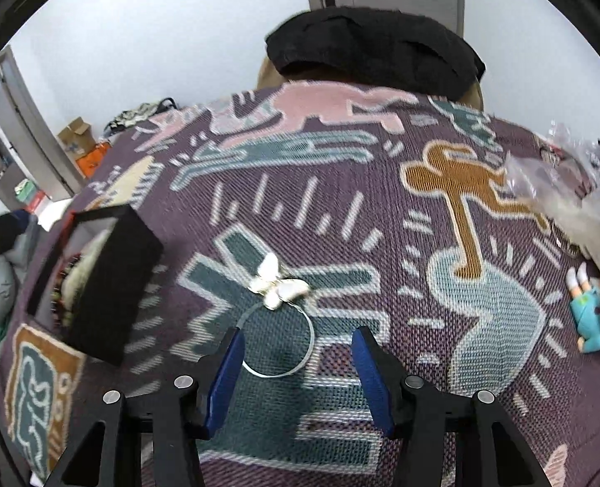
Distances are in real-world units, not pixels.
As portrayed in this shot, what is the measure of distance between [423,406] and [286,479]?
0.099 meters

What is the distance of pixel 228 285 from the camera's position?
0.176 meters

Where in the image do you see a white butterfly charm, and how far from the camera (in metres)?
(277,284), 0.166 metres

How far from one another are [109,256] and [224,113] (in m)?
0.308

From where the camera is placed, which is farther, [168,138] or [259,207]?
[168,138]

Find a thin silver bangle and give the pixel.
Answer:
(307, 329)

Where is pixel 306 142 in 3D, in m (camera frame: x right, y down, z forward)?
(0.007, -0.116, 0.277)

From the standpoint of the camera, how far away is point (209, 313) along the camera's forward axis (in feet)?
0.539

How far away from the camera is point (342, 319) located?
0.152m

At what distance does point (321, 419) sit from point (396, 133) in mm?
297

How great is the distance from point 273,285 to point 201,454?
0.399ft

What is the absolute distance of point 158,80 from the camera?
52.24 inches

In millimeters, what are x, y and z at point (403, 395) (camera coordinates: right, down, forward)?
(34, 49, 67)

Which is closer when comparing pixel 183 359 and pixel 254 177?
pixel 183 359

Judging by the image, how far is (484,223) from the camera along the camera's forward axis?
0.182m

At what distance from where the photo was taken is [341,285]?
6.53 inches

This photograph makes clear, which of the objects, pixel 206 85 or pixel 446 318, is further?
pixel 206 85

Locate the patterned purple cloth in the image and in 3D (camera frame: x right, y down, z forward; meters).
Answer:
[334,215], at (0.028, -0.023, 0.204)

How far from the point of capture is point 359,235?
189 millimetres

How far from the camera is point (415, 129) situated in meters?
0.278
